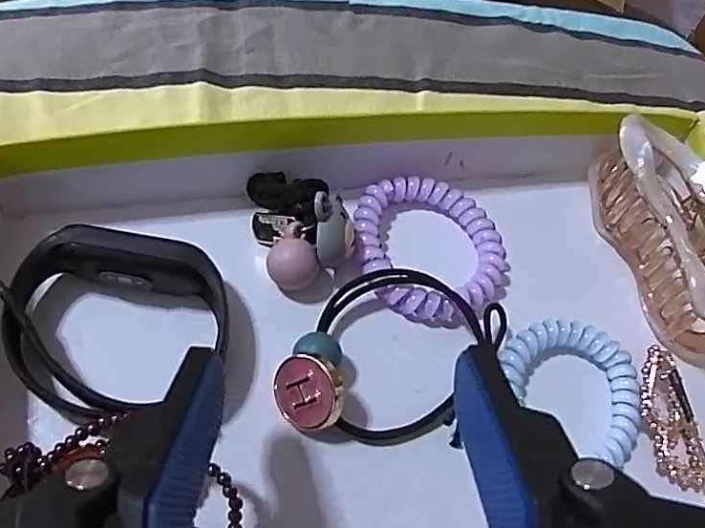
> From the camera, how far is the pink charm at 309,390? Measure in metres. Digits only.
0.146
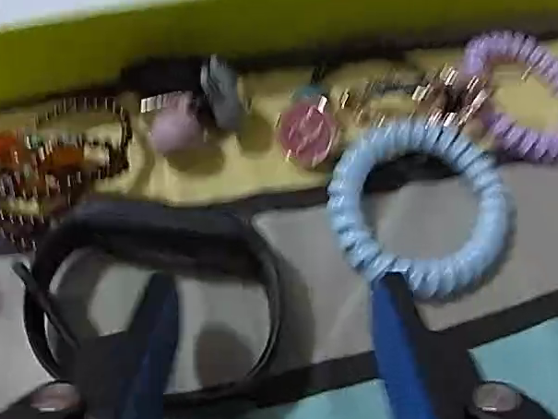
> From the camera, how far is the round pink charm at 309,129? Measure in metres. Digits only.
0.166
